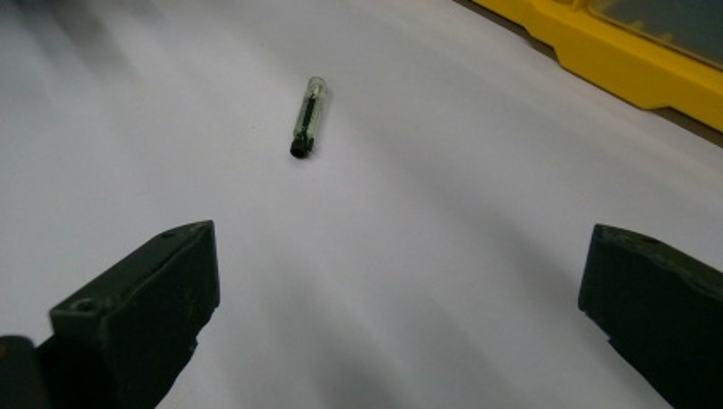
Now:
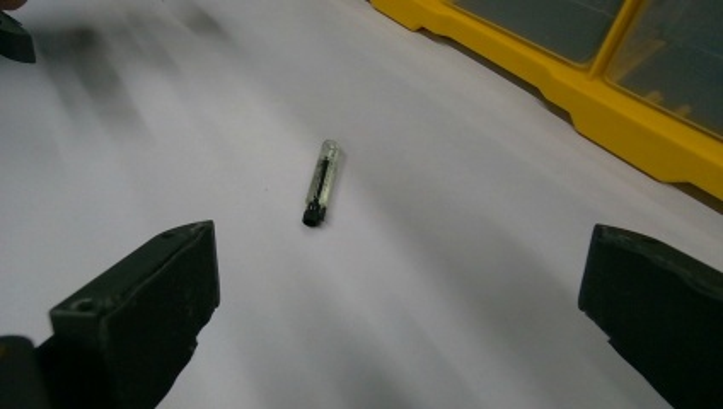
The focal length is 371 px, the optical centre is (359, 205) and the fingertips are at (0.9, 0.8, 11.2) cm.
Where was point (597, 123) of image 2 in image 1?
[582, 55]
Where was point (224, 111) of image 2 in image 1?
[210, 56]
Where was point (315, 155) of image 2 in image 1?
[301, 93]
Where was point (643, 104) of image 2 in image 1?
[628, 33]
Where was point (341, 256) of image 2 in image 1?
[329, 184]
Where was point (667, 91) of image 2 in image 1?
[651, 19]
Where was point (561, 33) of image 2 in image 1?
out of view
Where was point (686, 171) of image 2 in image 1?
[668, 95]
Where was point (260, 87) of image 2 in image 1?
[245, 33]
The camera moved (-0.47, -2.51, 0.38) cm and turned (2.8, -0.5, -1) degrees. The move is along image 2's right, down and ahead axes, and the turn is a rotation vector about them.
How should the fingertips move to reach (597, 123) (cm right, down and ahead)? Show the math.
Same point in image 1: (582, 55)
Lens distortion: small
Corrected for the turn = (582, 55) rotated by (-2.8, 0.5, 1) degrees = (585, 79)
Shift in y = 79 - 123 = -44 px
Pixels from centre = 79 - 205 = -126 px
Depth = (focal length * move down - pixels from centre * move ahead) / shift = (371 * (-2.51) - (-126) * 0.38) / (-44) = (-931.21 - (-47.88)) / (-44) = -883.33 / (-44) = 20.1 cm
Right of the camera = (x - centre x) * depth / focal length = (597 - 359) * 20.1 / 371 = 12.9 cm
Down from the camera = (y - centre y) * depth / focal length = (123 - 205) * 20.1 / 371 = -4.4 cm
From the fingertips = (right, down, depth) - fingertips = (12.9, -4.4, 20.1) - (0.9, 0.8, 11.2) = (12.0, -5.2, 8.9) cm
Between the fingers? no
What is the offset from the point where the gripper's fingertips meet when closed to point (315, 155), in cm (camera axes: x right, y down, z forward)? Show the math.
Same point in image 1: (301, 93)
Lens distortion: small
Corrected for the turn = (301, 93) rotated by (-2.8, 0.5, 1) degrees = (307, 112)
Shift in y = 112 - 155 = -43 px
Pixels from centre = 112 - 205 = -93 px
Depth = (focal length * move down - pixels from centre * move ahead) / shift = (371 * (-2.51) - (-93) * 0.38) / (-43) = (-931.21 - (-35.34)) / (-43) = -895.87 / (-43) = 20.8 cm
Right of the camera = (x - centre x) * depth / focal length = (315 - 359) * 20.8 / 371 = -2.5 cm
Down from the camera = (y - centre y) * depth / focal length = (155 - 205) * 20.8 / 371 = -2.8 cm
From the fingertips = (right, down, depth) - fingertips = (-2.5, -2.8, 20.8) - (0.9, 0.8, 11.2) = (-3.4, -3.6, 9.6) cm
Between the fingers? no
